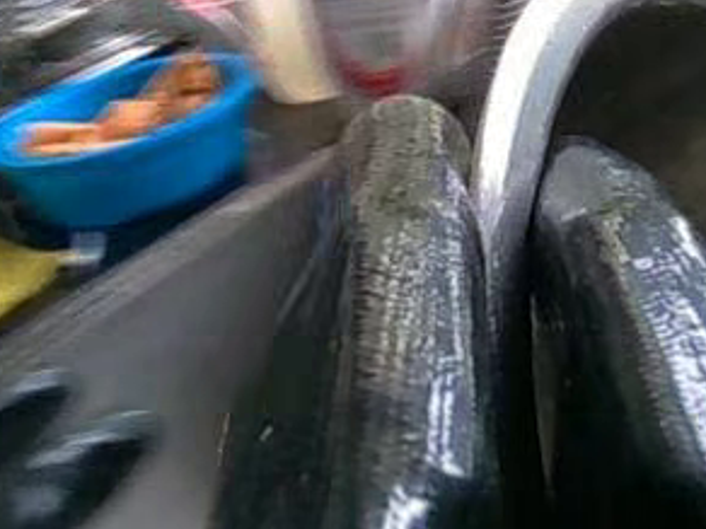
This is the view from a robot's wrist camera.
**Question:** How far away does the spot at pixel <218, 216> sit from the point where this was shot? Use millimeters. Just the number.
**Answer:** 552

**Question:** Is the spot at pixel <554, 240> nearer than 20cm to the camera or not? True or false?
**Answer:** True

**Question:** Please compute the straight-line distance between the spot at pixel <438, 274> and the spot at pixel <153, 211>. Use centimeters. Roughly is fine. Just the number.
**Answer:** 51

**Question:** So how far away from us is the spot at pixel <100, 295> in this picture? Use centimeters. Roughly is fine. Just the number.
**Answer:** 50

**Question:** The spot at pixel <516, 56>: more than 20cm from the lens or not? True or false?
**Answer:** False

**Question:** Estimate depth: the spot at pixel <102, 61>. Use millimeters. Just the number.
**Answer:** 741

